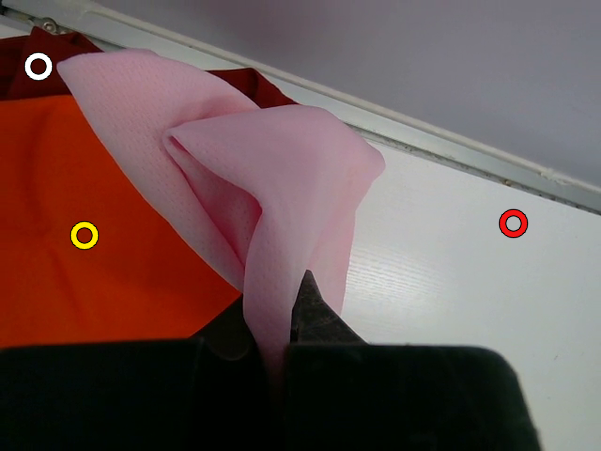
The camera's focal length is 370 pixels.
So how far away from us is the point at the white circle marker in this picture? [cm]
I'd estimate 26.5 centimeters.
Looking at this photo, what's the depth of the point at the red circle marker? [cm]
It's about 43.4 centimeters away.
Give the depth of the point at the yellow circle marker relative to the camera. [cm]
I'd estimate 25.8 centimeters.
